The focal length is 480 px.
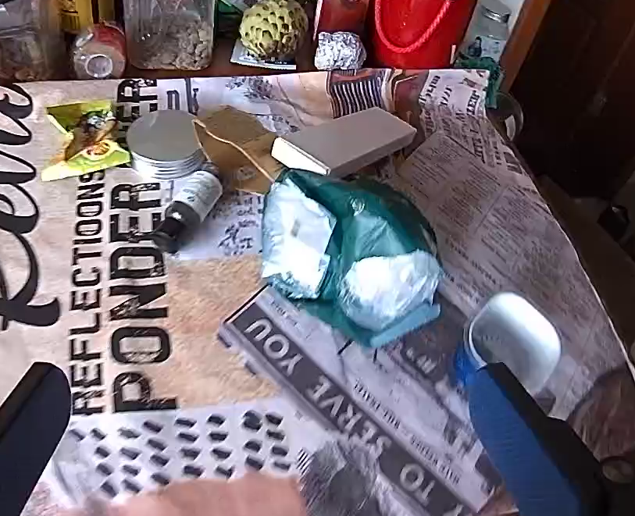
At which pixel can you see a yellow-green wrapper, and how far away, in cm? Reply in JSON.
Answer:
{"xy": [84, 140], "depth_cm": 37.0}

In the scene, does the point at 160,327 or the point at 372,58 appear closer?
the point at 160,327

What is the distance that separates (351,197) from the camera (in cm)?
25.3

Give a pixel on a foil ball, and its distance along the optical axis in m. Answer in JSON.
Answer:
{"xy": [338, 49], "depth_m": 0.449}

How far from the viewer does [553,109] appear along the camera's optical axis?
1711mm

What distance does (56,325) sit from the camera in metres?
0.285

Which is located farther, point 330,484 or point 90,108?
point 90,108

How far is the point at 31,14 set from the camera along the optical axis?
0.323m

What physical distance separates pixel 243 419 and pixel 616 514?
24.3 centimetres

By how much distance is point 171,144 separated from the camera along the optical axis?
370mm

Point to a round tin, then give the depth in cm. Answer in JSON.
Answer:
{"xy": [165, 142], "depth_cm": 37.1}

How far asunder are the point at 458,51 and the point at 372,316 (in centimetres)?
34.0

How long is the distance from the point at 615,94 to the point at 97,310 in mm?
1787

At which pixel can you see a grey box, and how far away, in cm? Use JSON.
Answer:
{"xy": [347, 140], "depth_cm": 37.5}

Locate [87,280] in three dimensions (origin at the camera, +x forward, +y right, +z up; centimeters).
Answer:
(30.8, -16.0, -1.7)

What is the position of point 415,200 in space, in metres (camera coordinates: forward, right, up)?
(0.409, 0.086, 0.049)

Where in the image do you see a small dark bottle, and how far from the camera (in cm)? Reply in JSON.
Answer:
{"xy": [190, 205], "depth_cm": 33.0}

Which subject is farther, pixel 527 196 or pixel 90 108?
pixel 527 196

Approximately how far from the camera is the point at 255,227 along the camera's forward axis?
0.361m

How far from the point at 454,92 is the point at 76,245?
0.412 metres

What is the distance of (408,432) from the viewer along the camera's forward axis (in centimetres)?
29.1

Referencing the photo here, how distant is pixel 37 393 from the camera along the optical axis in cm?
9.1
